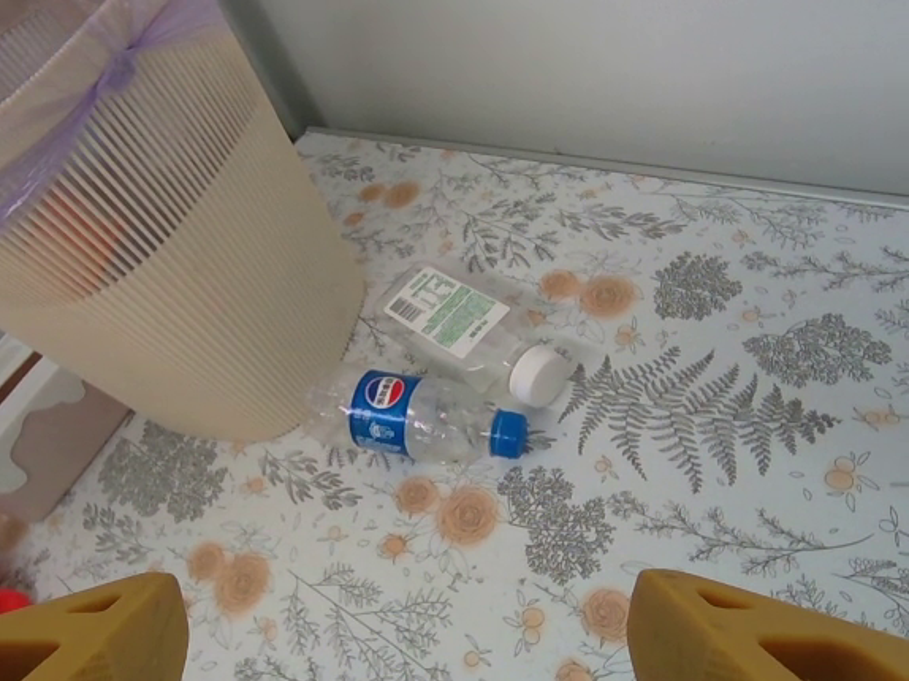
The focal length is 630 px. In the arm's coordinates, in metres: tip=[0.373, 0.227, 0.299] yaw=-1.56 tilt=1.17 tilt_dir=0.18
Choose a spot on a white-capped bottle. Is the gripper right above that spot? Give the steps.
White-capped bottle: pixel (467, 333)
Where the gripper would land: below the image
Offset right in the image ≈ -0.045 m
Offset up in the image ≈ 0.269 m
Image right, in the arm's axes = (cos(yaw), sin(yaw)) = (cos(-1.56), sin(-1.56)) = (0.011, -1.000)
Image up, in the arm's axes = (-sin(yaw), cos(yaw)) = (1.000, 0.011)
Move = offset right × image right + offset up × image up = -0.045 × (0.011, -1.000) + 0.269 × (1.000, 0.011) = (0.269, 0.048) m
Target = tip + move = (0.373, 0.227) + (0.269, 0.048) = (0.642, 0.275) m
Distance to move = √(0.269² + 0.048²) = 0.273 m
Lined up (within 0.02 m)? 0.273 ≥ 0.02, so no
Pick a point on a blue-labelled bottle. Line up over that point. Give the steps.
Blue-labelled bottle: pixel (422, 417)
Where the gripper would land: below the image
Offset right in the image ≈ -0.079 m
Offset up in the image ≈ 0.201 m
Image right, in the arm's axes = (cos(yaw), sin(yaw)) = (cos(-1.56), sin(-1.56)) = (0.011, -1.000)
Image up, in the arm's axes = (-sin(yaw), cos(yaw)) = (1.000, 0.011)
Move = offset right × image right + offset up × image up = -0.079 × (0.011, -1.000) + 0.201 × (1.000, 0.011) = (0.200, 0.081) m
Target = tip + move = (0.373, 0.227) + (0.200, 0.081) = (0.573, 0.308) m
Distance to move = √(0.200² + 0.081²) = 0.216 m
Lined up to begin with (within 0.02 m)? 0.216 ≥ 0.02, so no
